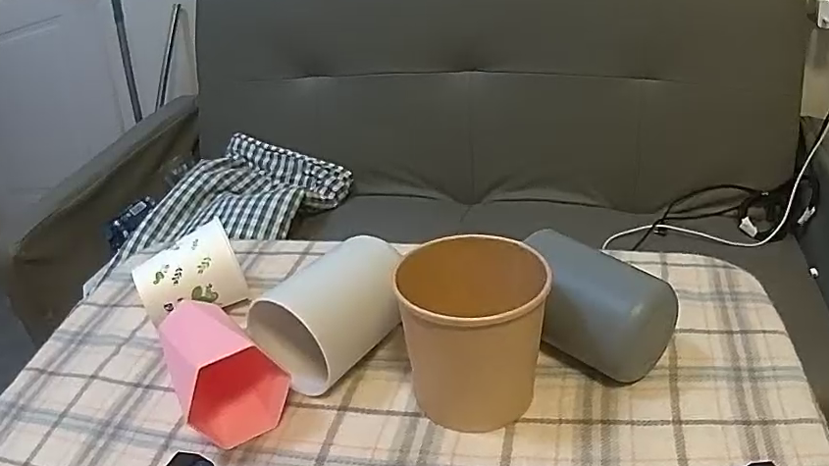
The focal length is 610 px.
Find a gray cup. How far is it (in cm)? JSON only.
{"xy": [611, 315], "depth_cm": 34.8}
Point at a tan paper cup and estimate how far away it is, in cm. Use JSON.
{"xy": [469, 293], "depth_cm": 36.5}
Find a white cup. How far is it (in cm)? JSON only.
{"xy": [317, 324], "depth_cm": 33.6}
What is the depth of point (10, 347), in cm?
120.7
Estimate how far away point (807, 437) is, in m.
0.320
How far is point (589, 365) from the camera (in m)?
0.388
